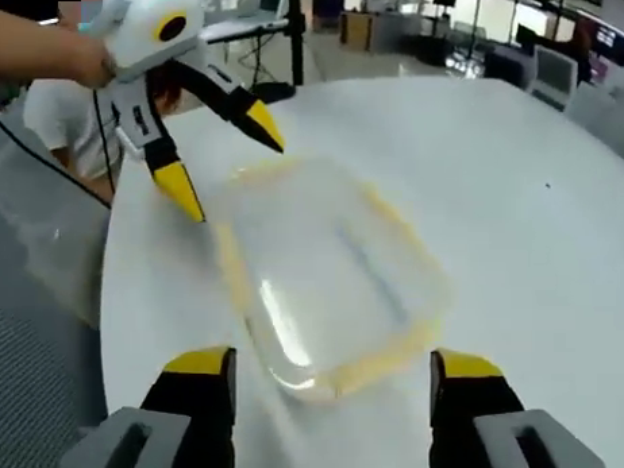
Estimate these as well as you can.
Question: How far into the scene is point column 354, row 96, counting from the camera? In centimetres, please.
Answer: 53.3 centimetres

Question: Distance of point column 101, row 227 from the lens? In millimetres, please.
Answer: 296 millimetres

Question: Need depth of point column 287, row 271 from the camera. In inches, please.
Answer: 9.5 inches

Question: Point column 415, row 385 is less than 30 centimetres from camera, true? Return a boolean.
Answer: true

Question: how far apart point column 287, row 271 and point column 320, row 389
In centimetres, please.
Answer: 10.4 centimetres

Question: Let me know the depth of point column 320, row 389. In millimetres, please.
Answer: 174 millimetres

